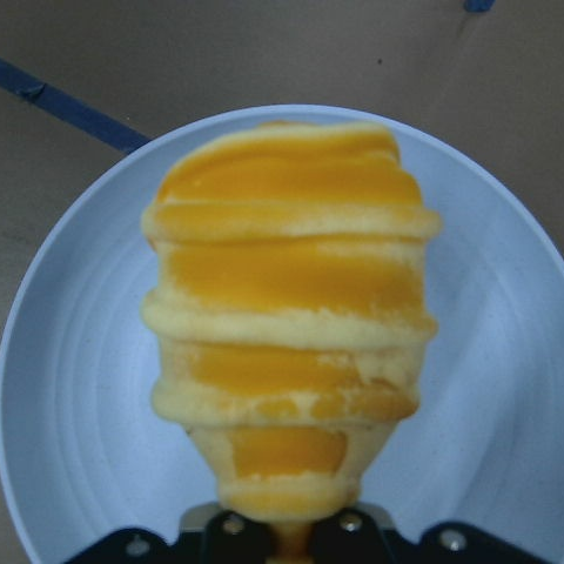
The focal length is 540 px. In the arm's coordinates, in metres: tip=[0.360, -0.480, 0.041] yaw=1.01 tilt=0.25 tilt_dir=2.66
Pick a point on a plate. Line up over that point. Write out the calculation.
Plate: pixel (497, 452)
Going straight down, the gripper lands at: (276, 482)
Error right in the picture ≈ 0.081 m
Error up in the picture ≈ 0.001 m
Picture right, in the arm's axes = (cos(yaw), sin(yaw)) = (cos(1.01), sin(1.01)) = (0.532, 0.847)
Picture up, in the arm's axes = (-sin(yaw), cos(yaw)) = (-0.847, 0.532)
Move = error right * picture right + error up * picture up = 0.081 * (0.532, 0.847) + 0.001 * (-0.847, 0.532) = (0.042, 0.069) m
Goal = tip + move = (0.360, -0.480) + (0.042, 0.069) = (0.402, -0.411) m
Length of the move = sqrt(0.042^2 + 0.069^2) = 0.081 m
Lined up before the move (within 0.02 m)? 0.081 >= 0.02, so no
